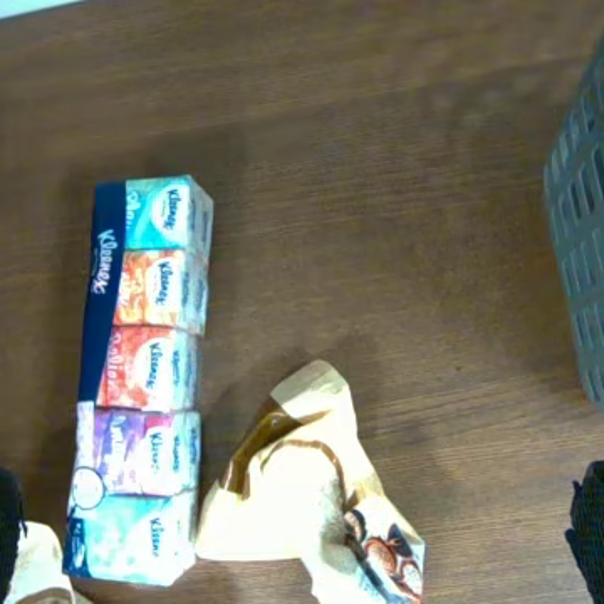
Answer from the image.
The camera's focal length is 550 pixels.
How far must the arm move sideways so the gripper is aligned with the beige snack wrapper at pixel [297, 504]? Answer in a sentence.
In the left-right direction, the beige snack wrapper at pixel [297, 504] is displaced from the claw by 0.9 cm to the left.
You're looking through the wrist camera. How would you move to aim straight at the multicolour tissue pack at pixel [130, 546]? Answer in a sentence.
The lateral and vertical move bringing the gripper in line with the multicolour tissue pack at pixel [130, 546] is 11.3 cm to the left and 21.3 cm down.
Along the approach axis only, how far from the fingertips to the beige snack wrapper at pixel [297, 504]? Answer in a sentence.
The gripper's remaining advance to be level with the beige snack wrapper at pixel [297, 504] is 18.9 cm.
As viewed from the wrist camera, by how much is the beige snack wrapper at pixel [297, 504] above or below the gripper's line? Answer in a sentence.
From the hand camera's perspective, the beige snack wrapper at pixel [297, 504] is offset from the gripper centerline by 20.0 cm down.
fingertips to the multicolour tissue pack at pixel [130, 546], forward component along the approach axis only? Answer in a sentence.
Measured along the approach axis, the fingertips are short of the multicolour tissue pack at pixel [130, 546] by 16.6 cm.
